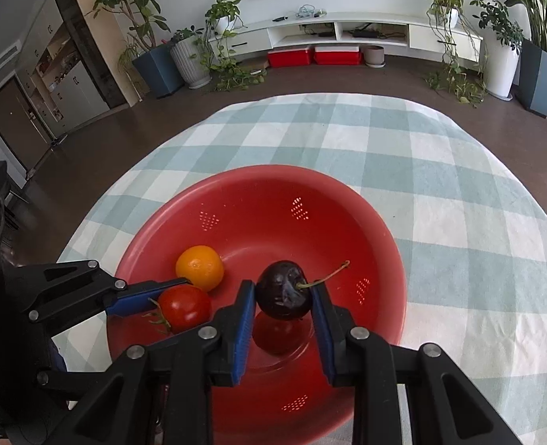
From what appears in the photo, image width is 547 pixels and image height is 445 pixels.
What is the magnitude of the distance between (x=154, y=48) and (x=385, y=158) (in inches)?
93.87

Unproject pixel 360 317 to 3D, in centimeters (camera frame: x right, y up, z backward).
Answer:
(5.1, -5.6, -12.9)

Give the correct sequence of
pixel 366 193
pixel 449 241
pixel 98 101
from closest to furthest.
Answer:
pixel 449 241
pixel 366 193
pixel 98 101

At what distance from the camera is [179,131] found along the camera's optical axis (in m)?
1.50

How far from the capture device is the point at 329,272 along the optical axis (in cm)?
17.3

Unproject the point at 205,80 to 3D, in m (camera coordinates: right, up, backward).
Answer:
(-0.632, 1.290, -1.900)

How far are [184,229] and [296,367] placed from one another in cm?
13.9

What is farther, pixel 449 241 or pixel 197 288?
pixel 449 241

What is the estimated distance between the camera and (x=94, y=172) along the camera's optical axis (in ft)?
5.33

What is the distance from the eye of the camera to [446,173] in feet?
0.68

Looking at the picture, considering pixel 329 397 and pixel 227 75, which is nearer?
pixel 329 397

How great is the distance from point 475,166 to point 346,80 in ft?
4.83

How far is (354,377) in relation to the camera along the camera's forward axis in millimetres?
65

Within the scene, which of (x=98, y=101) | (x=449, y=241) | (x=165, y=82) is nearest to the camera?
(x=449, y=241)

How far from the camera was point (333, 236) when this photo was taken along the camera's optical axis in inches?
6.59

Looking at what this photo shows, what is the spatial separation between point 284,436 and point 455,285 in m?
0.16

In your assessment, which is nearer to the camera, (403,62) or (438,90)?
(438,90)

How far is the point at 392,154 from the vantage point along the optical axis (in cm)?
24.0

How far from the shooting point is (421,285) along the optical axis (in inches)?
6.11

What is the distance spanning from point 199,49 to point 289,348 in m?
2.24

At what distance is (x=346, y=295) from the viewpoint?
15.4cm

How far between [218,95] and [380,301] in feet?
6.32

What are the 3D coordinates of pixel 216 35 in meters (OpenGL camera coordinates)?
(-0.482, 1.532, -1.527)
